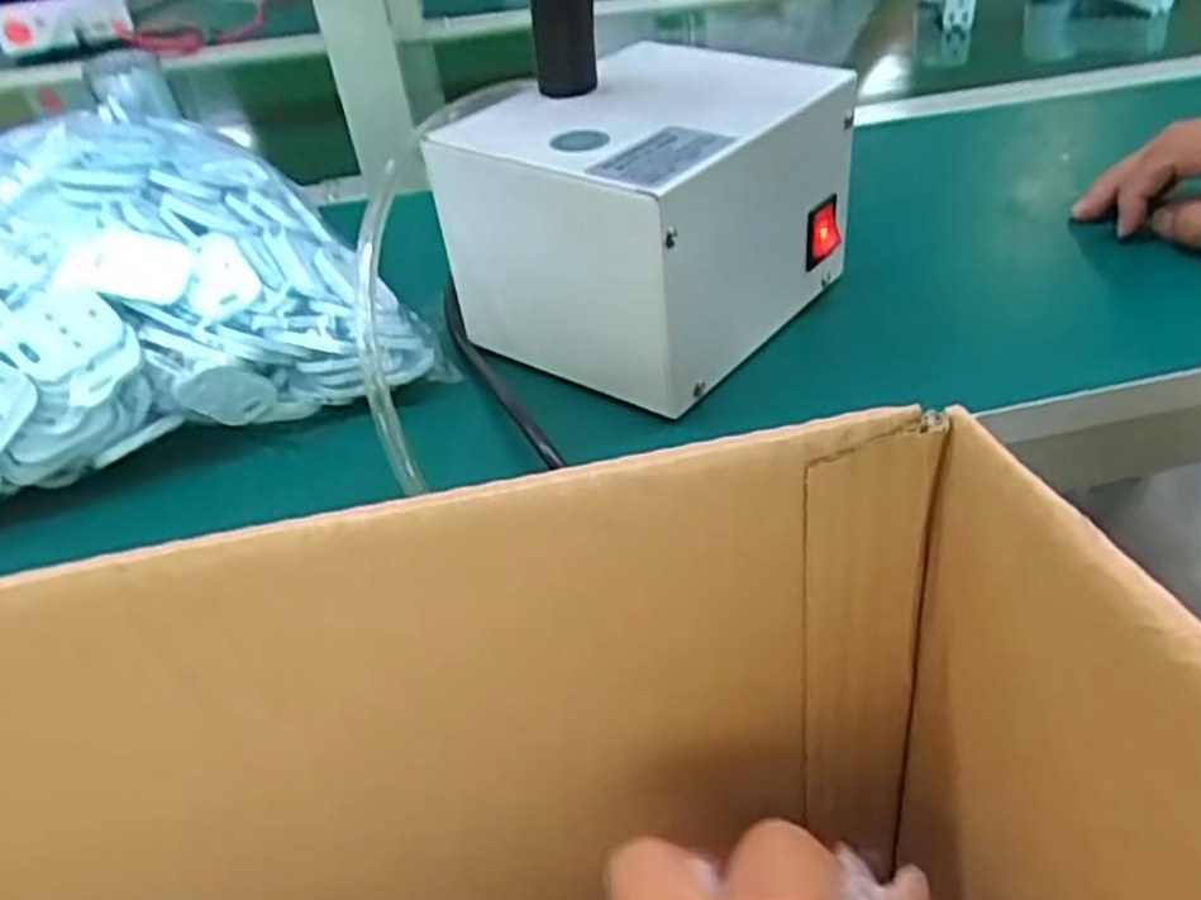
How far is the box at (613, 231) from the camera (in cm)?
41.7
